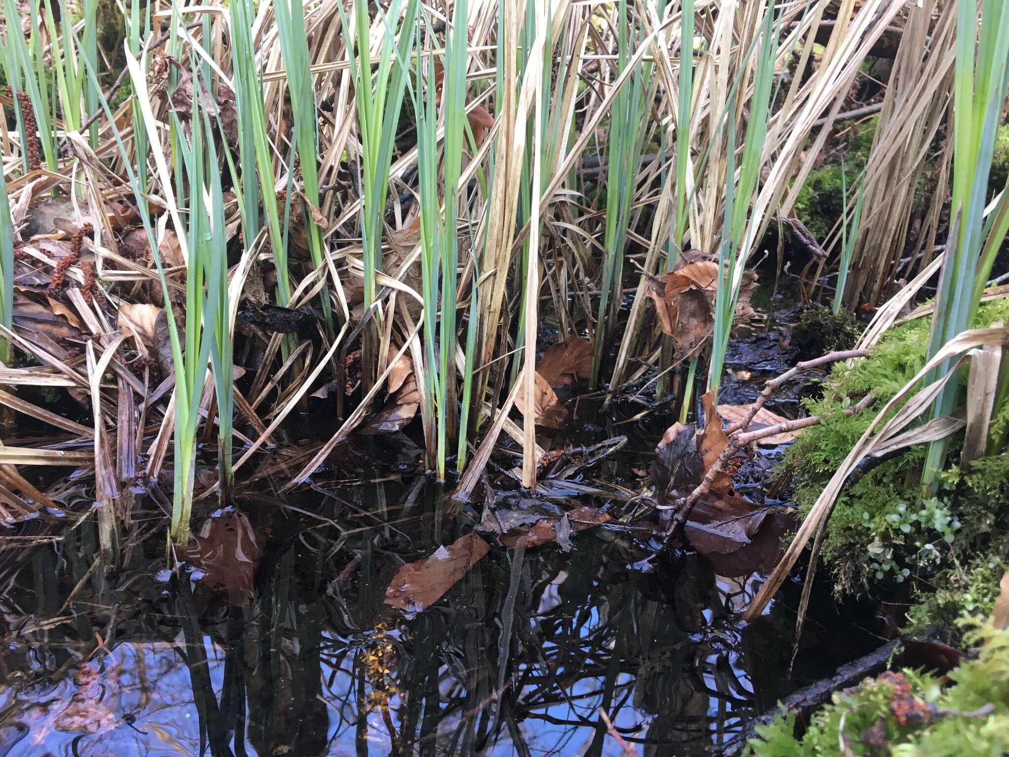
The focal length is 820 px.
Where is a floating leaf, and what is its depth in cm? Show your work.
Position in the image: (555, 527)
Edges: (501, 543), (607, 514)
Apparent span = sqrt((607 - 501)**2 + (543 - 514)**2) = 110 px
Actual span ~ 7.4 cm
Distance from the camera = focal length * actual span / apparent span = 820 * 7.4 / 110 = 55.2 cm
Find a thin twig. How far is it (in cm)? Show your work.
Position in the image: (739, 445)
Edges: (666, 530), (864, 350)
Apparent span = sqrt((864 - 666)**2 + (530 - 350)**2) = 268 px
Actual span ~ 16.3 cm
Distance from the camera = focal length * actual span / apparent span = 820 * 16.3 / 268 = 49.9 cm
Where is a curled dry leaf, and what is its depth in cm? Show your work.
Position in the image: (693, 301)
Edges: (659, 322), (748, 270)
Apparent span = sqrt((748 - 659)**2 + (322 - 270)**2) = 103 px
Actual span ~ 8.0 cm
Distance from the camera = focal length * actual span / apparent span = 820 * 8.0 / 103 = 63.7 cm
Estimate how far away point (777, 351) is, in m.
0.818
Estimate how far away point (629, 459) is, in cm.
64.2
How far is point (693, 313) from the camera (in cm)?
64.0
